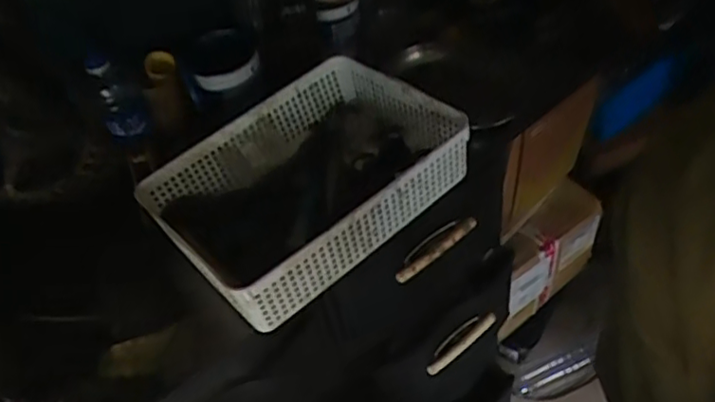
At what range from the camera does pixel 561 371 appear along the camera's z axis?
141.9 centimetres

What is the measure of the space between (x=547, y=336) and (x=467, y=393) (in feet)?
1.131

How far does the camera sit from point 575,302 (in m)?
1.444

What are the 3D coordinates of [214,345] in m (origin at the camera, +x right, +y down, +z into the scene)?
(-0.152, 0.154, 0.679)

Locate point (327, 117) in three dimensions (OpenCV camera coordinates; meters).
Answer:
(-0.042, -0.119, 0.900)

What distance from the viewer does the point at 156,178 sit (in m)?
0.760

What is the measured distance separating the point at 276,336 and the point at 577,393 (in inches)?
38.25

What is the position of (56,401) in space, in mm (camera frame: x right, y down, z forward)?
(-303, 202, 639)

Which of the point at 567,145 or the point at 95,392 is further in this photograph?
the point at 567,145

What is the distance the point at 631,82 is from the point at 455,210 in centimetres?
58.1

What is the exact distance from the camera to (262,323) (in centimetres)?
65.1

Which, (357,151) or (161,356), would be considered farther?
(357,151)

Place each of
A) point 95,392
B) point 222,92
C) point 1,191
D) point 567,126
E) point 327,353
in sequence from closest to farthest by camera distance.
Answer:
point 1,191 < point 95,392 < point 327,353 < point 222,92 < point 567,126

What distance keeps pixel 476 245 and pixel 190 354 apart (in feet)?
1.543

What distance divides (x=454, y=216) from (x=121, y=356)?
454 mm

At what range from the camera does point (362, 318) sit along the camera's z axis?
0.817m

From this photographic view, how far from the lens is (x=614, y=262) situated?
141.4 centimetres

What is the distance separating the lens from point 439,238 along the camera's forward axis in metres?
0.850

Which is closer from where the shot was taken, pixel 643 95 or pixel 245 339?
pixel 245 339

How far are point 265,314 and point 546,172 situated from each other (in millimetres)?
664

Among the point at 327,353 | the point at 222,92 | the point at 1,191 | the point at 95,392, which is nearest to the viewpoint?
the point at 1,191

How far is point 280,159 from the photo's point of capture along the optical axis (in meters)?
0.863

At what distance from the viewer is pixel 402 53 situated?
3.164ft
